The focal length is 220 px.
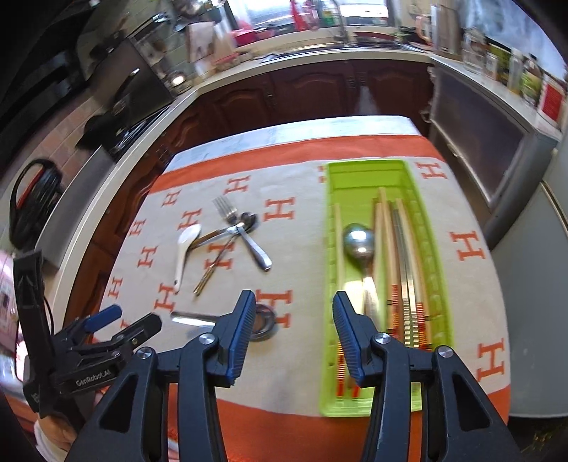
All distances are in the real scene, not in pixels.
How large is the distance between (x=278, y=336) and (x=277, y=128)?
465 mm

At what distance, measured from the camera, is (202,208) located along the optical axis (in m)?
0.372

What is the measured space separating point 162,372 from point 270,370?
167 millimetres

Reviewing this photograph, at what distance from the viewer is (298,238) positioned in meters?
0.287

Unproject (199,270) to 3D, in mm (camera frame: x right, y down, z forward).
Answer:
(-138, 38, 297)

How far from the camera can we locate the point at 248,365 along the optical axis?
0.695ft

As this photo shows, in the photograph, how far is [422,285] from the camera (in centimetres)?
20.7

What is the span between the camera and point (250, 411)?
18.2 centimetres

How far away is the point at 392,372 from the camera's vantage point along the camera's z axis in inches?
2.30

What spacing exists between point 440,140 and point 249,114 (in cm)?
90.1

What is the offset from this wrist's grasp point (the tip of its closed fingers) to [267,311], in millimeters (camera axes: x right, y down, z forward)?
(-30, 37, 105)

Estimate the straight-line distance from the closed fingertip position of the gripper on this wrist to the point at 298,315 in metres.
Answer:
0.111

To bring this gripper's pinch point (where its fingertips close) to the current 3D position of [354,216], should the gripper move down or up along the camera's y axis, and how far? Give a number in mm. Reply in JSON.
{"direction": "up", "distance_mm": 75}

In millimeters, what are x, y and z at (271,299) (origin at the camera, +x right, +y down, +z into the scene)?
(-26, 64, 250)

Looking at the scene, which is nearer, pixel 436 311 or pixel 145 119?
pixel 436 311

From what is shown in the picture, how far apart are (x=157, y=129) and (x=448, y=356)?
33.43 inches

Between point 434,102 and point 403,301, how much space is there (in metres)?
0.980

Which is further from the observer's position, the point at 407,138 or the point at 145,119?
the point at 145,119

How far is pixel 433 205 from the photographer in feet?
0.869

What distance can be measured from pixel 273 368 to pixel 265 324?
0.164 feet

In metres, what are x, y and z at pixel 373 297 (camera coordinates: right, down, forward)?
(0.085, 0.056, 0.216)

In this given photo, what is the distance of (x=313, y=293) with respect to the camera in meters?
0.243

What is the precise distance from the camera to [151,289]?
0.300 m

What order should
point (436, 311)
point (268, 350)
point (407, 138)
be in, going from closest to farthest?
point (436, 311) → point (268, 350) → point (407, 138)

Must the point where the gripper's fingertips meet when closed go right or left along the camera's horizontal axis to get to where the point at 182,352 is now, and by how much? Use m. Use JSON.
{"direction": "left", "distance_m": 0.043}

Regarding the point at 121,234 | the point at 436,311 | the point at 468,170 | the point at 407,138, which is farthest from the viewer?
the point at 468,170

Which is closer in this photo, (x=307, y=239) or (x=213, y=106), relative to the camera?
(x=307, y=239)
